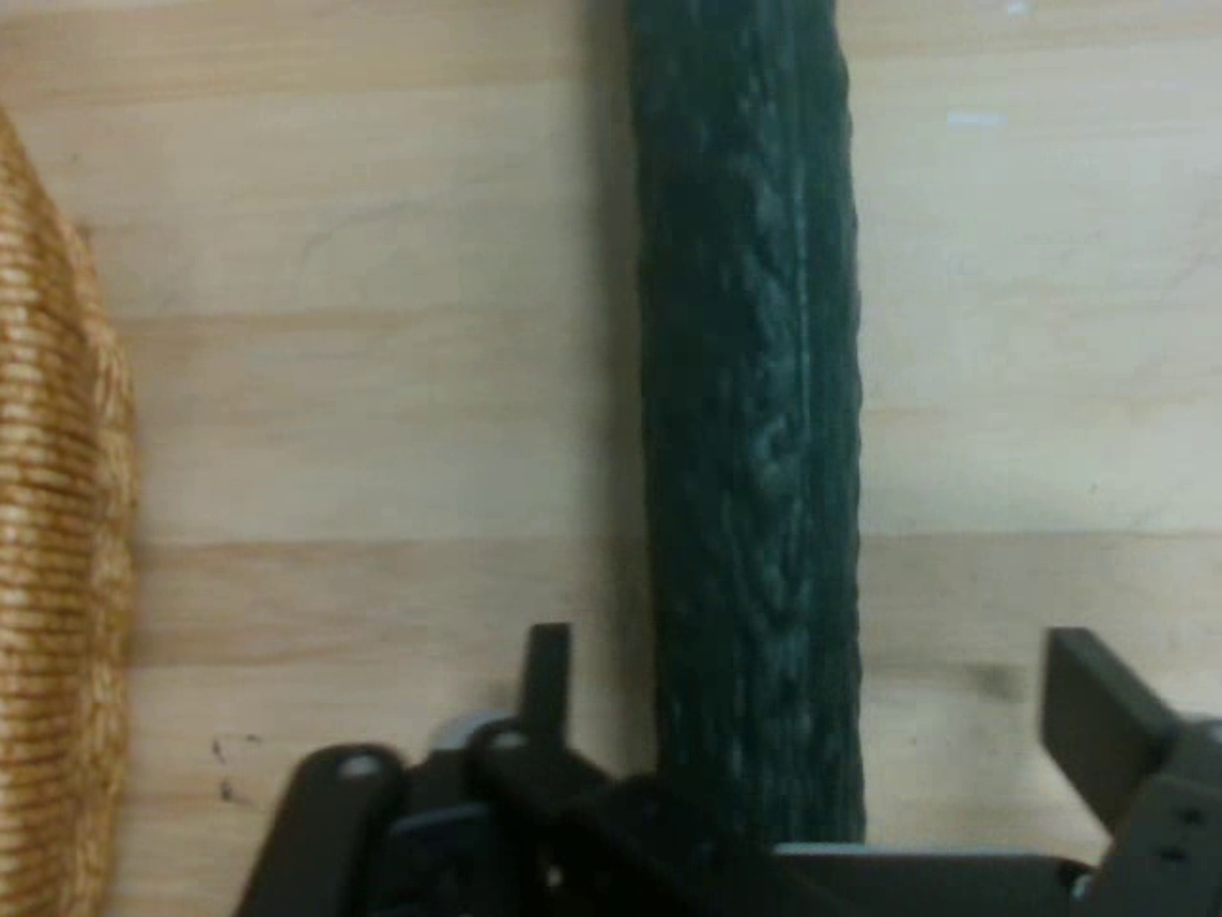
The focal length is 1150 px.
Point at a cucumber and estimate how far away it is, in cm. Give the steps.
Position in the image: (739, 81)
Edge pixels: (643, 424), (857, 416)
Span in pixels = √((857 - 643)² + (424 - 416)²) = 214 px
Real span ≈ 3.1 cm
Distance = focal length · real span / span in pixels = 1150 · 3.1 / 214 = 16.7 cm
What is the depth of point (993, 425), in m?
0.195
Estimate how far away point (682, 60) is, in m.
0.165
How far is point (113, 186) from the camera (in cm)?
22.0
